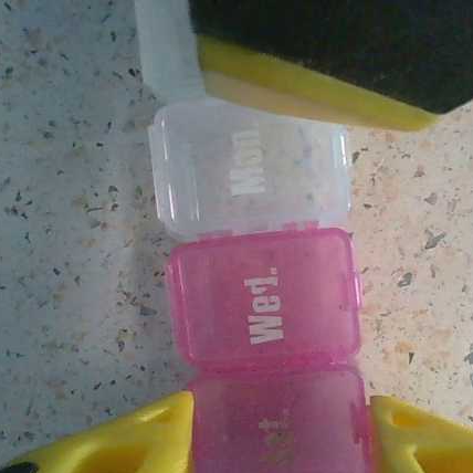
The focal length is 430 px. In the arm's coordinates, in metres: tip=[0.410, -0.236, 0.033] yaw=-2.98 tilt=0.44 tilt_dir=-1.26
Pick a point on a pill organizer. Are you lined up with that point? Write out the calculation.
Pill organizer: pixel (261, 298)
Spot straight below the gripper: (282, 422)
Gap right in the image: about -0.004 m
Gap up in the image: about 0.027 m
Image right, in the arm's axes = (cos(yaw), sin(yaw)) = (cos(-2.98), sin(-2.98)) = (-0.987, -0.161)
Image up, in the arm's axes = (-sin(yaw), cos(yaw)) = (0.161, -0.987)
Move = gap right * image right + gap up * image up = -0.004 * (-0.987, -0.161) + 0.027 * (0.161, -0.987) = (0.008, -0.026) m
Target = tip + move = (0.410, -0.236) + (0.008, -0.026) = (0.418, -0.262) m
Distance to move = sqrt(0.008^2 + (-0.026)^2) = 0.027 m
Lined up (within 0.02 m)? 0.027 >= 0.02, so no
